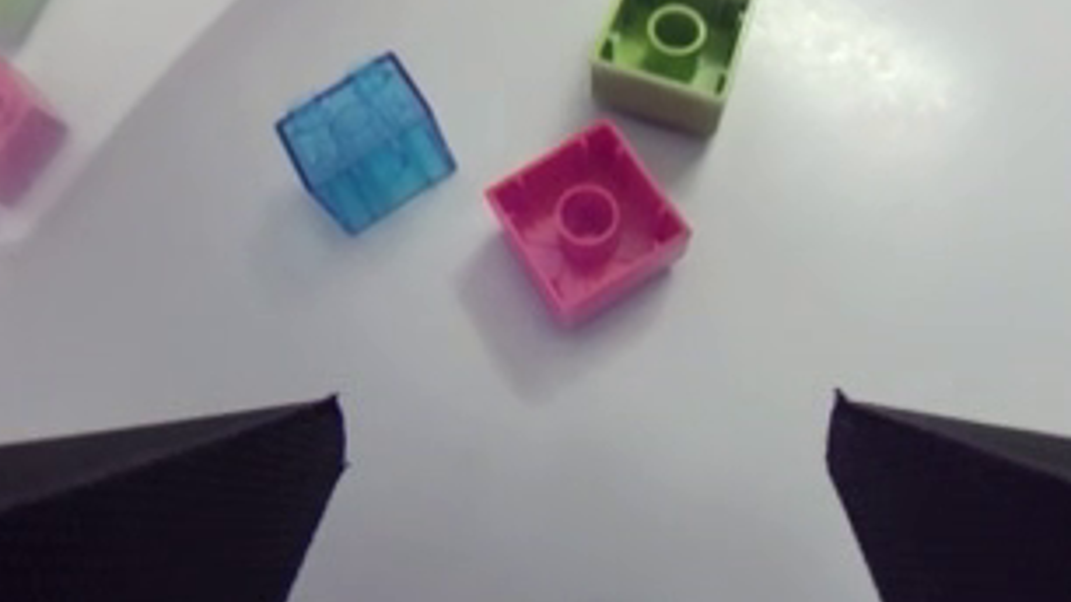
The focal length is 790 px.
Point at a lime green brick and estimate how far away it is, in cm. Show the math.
Pixel: (666, 50)
Edges: (608, 27), (732, 65)
Size in the image = √((732 - 608)² + (65 - 27)²) = 130 px
Actual size ≈ 3.1 cm
Distance = focal length × actual size / size in the image = 790 × 3.1 / 130 = 18.8 cm
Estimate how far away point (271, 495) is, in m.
0.08
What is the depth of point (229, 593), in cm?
7.2
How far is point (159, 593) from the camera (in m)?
0.06
